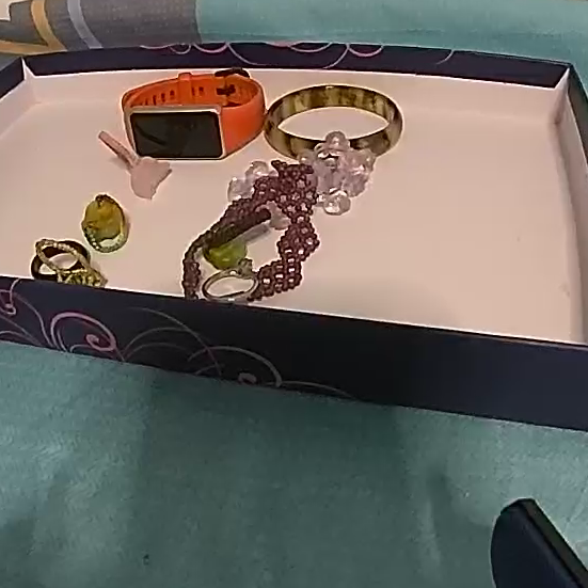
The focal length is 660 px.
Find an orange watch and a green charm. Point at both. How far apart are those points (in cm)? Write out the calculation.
Orange watch: at (192, 115), depth: about 26.7 cm
Green charm: at (102, 222), depth: about 24.4 cm
Difference in the image plane: about 5.9 cm
Depth difference = 26.7 - 24.4 = 2.3 cm
Total distance = sqrt(difference in the image plane^2 + depth difference^2) = sqrt(5.9^2 + 2.3^2) = 6.3 cm
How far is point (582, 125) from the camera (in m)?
0.230
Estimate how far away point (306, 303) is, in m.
0.210
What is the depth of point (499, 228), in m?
0.223
